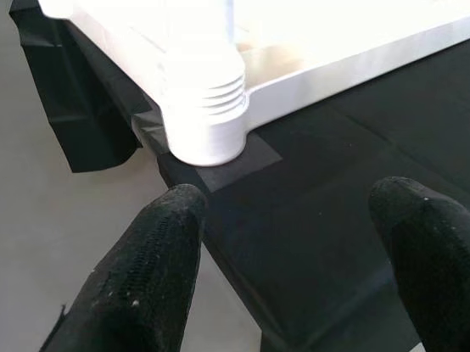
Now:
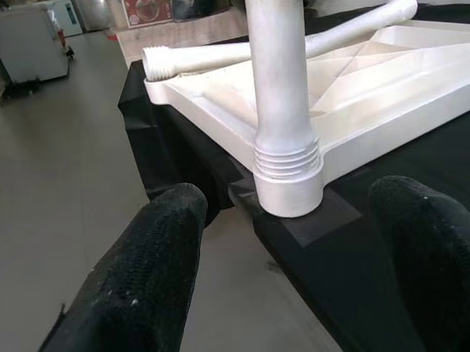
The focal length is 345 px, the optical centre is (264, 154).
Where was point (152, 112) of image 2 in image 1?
[55, 29]
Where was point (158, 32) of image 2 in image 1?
out of view
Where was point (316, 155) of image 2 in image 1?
[240, 93]
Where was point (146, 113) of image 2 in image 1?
[48, 29]
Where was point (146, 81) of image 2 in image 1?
out of view
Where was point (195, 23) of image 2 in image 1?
out of view
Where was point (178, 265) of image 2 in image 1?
on the gripper
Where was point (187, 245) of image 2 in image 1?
on the gripper
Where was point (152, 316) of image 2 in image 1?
on the gripper
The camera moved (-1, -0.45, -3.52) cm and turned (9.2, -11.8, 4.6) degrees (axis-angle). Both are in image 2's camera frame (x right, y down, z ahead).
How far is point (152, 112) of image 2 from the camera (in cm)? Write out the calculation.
Same point in image 1: (55, 29)
Lens distortion: small
Without the rotation = (55, 29) rotated by (-9.2, 11.8, -4.6) degrees = (142, 109)
Parallax in x = 142 - 152 = -10 px
Pixels from centre = 142 - 264 = -122 px
Depth = (focal length × move right - pixels from centre × move ahead) / parallax = (345 × (-1) - (-122) × (-3.52)) / (-10) = (-345 - 429.44) / (-10) = -774.44 / (-10) = 77.4 cm
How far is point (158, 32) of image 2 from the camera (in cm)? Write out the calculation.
Same point in image 1: out of view, so can't triangulate
Depth by eye ≈ 122.9 cm
